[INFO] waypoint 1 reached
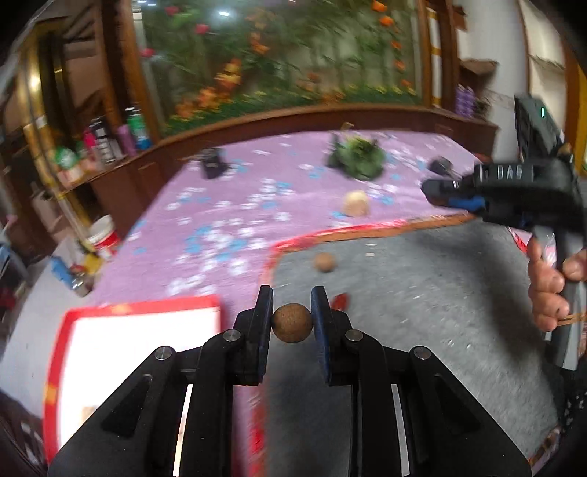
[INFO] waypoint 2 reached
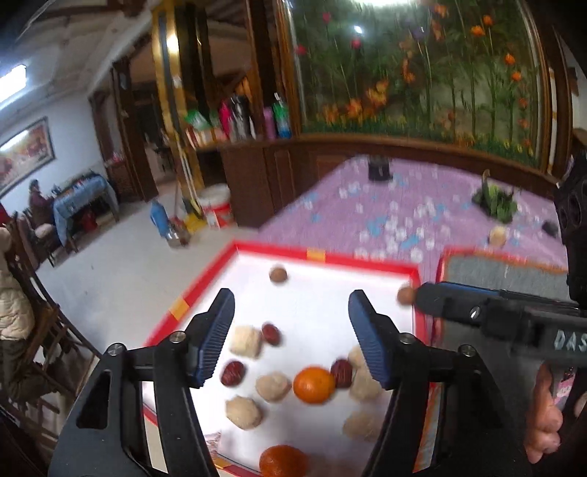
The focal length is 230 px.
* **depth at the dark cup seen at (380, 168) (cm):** 54.7
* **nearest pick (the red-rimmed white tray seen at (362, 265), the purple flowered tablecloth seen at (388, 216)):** red-rimmed white tray
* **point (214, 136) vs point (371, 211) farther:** point (214, 136)
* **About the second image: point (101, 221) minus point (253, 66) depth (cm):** 137.7
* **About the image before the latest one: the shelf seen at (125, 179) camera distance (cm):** 116.0
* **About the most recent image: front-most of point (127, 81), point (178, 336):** point (178, 336)
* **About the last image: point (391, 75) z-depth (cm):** 100.6
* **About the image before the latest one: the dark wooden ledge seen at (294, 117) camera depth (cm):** 116.8
